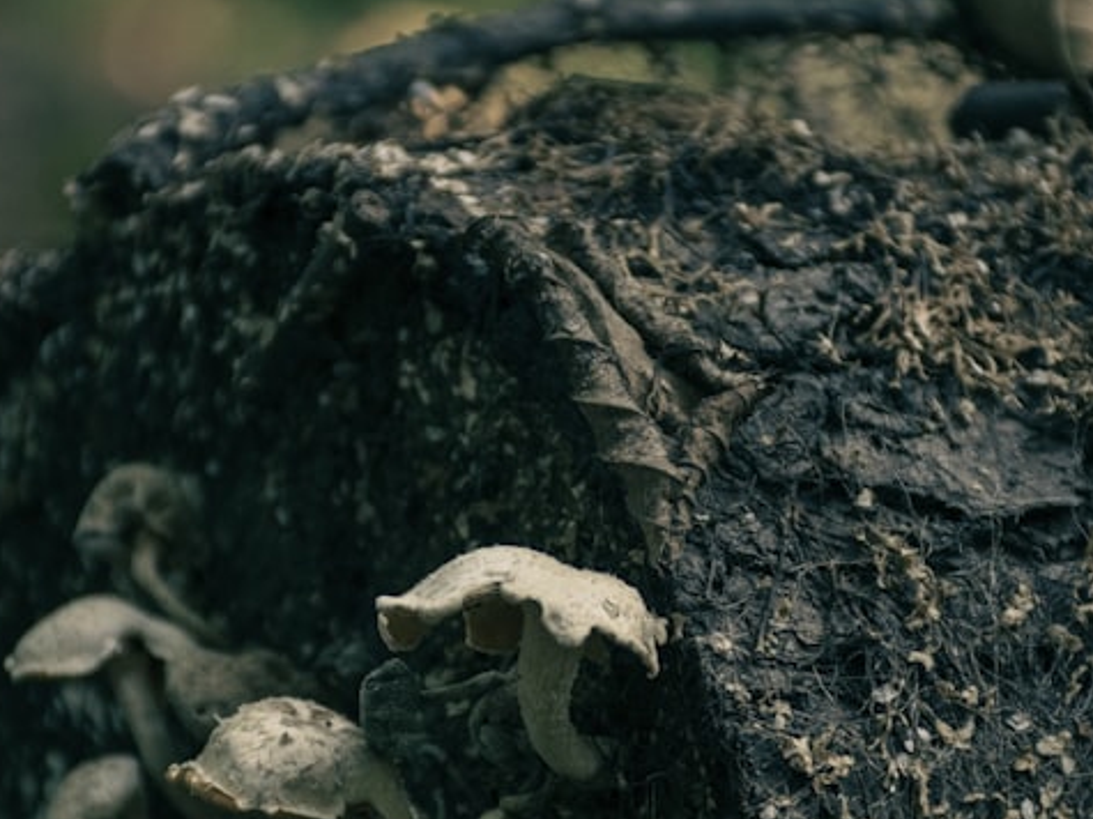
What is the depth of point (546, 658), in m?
0.837
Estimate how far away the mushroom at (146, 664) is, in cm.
90.4
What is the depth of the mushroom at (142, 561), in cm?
93.5
